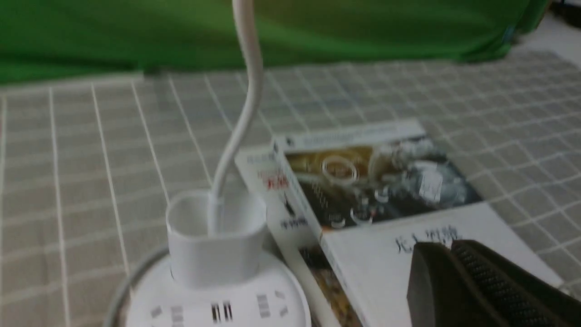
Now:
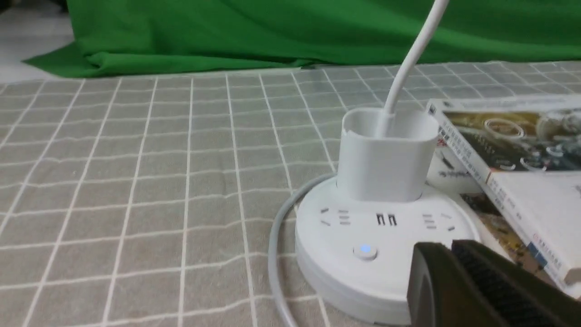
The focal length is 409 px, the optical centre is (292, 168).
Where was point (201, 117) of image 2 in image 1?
[16, 162]
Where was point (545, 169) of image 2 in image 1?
[372, 220]
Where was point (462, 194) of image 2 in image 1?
[300, 248]
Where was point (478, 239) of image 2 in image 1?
[309, 319]
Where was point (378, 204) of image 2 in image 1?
[214, 291]
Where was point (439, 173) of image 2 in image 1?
[281, 224]
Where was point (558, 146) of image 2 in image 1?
[385, 188]
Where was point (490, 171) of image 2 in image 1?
[322, 232]
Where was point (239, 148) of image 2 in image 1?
[65, 210]
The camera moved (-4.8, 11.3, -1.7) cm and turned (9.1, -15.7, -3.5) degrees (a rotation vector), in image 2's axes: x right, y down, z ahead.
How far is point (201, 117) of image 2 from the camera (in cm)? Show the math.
In image 1: (16, 162)
Lens distortion: small
With the camera's turn undone = (16, 162) rotated by (-9.1, 15.7, 3.5) degrees = (154, 213)
Parallax in y = 213 − 117 = 96 px
Pixels from centre = 213 − 168 = 45 px
Depth = (focal length × move down − pixels from centre × move ahead) / parallax = (409 × 11.3 − 45 × (-1.7)) / 96 = (4621.7 − (-76.5)) / 96 = 4698.2 / 96 = 48.9 cm
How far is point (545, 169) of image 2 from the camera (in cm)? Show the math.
In image 1: (372, 220)
Lens distortion: small
With the camera's turn undone = (372, 220) rotated by (-9.1, 15.7, 3.5) degrees = (498, 306)
Parallax in y = 306 − 169 = 137 px
Pixels from centre = 306 − 168 = 138 px
Depth = (focal length × move down − pixels from centre × move ahead) / parallax = (409 × 11.3 − 138 × (-1.7)) / 137 = (4621.7 − (-234.6)) / 137 = 4856.3 / 137 = 35.4 cm
